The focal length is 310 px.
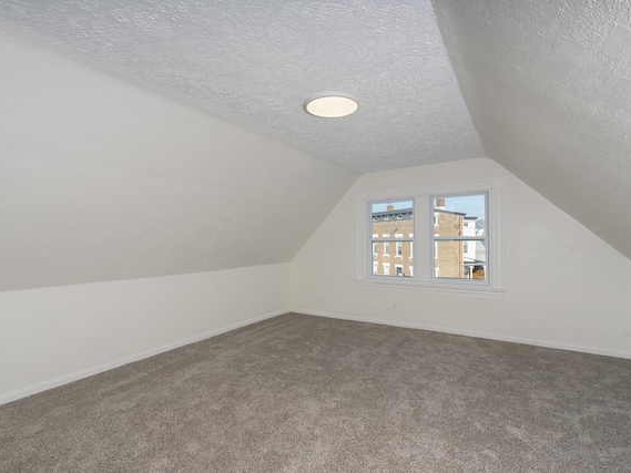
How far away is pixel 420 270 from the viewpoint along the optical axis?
444 cm

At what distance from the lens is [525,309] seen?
12.3ft

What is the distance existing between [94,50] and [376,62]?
1494mm

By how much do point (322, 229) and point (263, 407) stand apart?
326 cm

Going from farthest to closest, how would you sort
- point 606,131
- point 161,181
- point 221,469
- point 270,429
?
point 161,181
point 270,429
point 221,469
point 606,131

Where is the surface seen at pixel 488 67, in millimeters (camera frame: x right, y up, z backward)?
(890, 873, -1600)

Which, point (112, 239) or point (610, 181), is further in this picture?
point (112, 239)

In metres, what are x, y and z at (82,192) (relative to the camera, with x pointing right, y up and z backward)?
(-1.71, 0.33, -2.29)

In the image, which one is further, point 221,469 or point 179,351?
point 179,351

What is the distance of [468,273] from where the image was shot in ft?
14.0

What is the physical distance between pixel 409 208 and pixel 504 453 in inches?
131

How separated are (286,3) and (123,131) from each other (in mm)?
1444

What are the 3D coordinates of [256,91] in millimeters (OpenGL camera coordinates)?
(-397, 981, -2102)

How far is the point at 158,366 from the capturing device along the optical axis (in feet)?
10.5

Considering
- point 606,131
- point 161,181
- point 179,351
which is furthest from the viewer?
point 179,351

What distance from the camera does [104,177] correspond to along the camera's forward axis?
2.31 metres

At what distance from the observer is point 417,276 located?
4.47 meters

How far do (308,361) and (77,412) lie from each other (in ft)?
6.43

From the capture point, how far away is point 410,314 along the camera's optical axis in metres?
4.49

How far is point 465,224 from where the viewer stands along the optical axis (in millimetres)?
4282

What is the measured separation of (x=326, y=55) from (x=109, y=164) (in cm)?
170

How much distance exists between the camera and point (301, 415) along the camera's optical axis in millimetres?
2256

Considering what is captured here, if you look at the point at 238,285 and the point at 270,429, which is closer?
the point at 270,429
